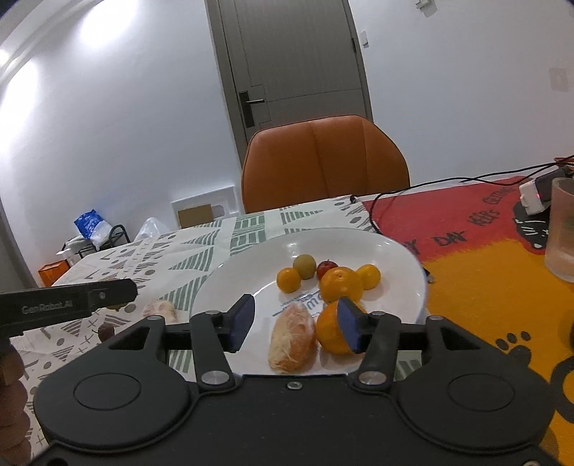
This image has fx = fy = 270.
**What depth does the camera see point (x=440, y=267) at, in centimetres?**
27.1 centimetres

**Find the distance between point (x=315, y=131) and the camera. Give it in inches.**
30.3 inches

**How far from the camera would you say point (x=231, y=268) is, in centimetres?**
28.4 centimetres

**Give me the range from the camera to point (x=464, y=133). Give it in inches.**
29.6 inches

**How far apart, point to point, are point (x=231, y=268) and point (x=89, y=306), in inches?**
6.9 inches

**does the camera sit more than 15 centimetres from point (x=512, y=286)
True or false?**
True

